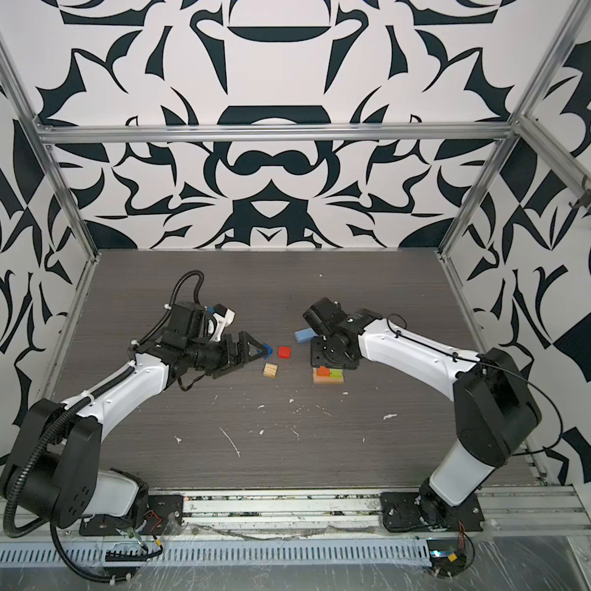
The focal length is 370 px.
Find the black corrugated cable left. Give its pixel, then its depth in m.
(126, 368), 0.571 m
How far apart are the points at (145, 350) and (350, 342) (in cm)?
35.5
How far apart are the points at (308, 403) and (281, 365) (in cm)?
11.6
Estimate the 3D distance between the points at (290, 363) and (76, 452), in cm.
62.2
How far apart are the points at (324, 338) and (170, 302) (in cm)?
34.8
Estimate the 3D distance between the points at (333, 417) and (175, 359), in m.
0.45
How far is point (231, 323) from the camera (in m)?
0.83
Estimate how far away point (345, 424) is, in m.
0.88
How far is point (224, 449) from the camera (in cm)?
84.7
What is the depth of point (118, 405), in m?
0.52
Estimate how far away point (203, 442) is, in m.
0.85
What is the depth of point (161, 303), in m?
0.70
